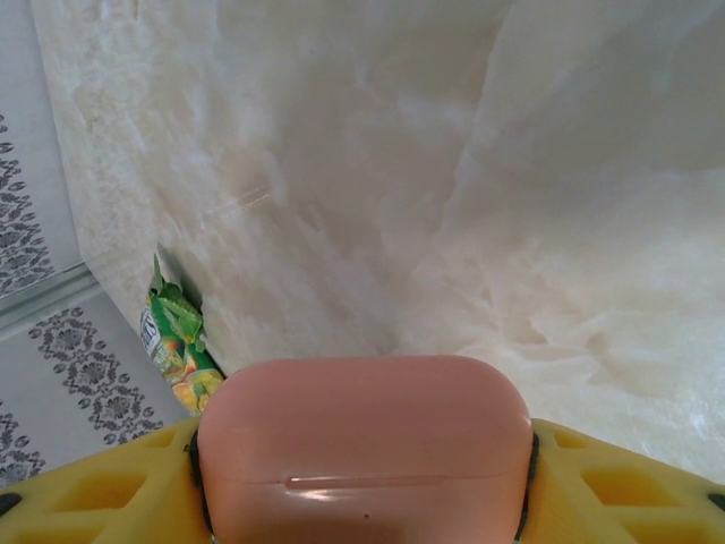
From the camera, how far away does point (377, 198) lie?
0.159 meters

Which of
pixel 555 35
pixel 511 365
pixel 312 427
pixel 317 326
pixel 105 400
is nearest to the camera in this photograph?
pixel 312 427

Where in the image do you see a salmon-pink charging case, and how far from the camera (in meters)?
(364,447), 0.068 meters

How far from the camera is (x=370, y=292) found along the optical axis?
0.623 feet

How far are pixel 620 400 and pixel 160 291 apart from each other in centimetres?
30.4

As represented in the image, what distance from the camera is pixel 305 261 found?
0.701ft

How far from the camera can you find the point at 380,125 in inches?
5.58

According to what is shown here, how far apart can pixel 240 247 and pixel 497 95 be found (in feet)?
0.587

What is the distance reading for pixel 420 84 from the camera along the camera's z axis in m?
0.125

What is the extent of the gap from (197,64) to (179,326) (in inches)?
8.87

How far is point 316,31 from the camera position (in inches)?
5.52

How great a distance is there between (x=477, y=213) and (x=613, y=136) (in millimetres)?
43

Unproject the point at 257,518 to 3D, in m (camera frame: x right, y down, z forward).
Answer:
(-0.017, 0.038, 0.070)

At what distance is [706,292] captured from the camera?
3.97 inches

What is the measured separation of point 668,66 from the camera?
86 mm

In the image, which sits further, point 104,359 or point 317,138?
point 104,359

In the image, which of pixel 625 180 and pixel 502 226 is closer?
pixel 625 180

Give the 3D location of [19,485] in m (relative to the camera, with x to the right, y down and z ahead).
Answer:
(-0.051, 0.031, 0.065)
